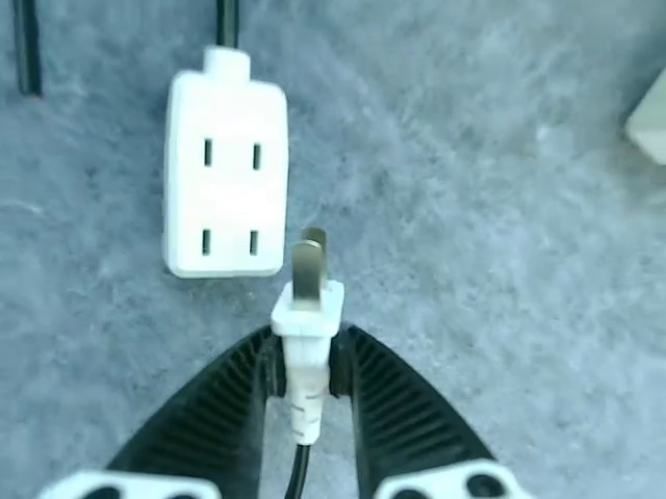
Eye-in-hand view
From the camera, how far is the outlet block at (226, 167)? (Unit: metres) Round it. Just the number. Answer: 0.11
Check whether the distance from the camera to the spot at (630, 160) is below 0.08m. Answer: no
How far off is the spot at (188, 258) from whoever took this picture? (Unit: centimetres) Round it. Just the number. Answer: 11
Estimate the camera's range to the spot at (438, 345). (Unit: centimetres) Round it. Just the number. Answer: 15
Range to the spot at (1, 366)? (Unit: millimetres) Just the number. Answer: 133
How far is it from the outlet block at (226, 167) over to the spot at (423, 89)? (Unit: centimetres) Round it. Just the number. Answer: 6
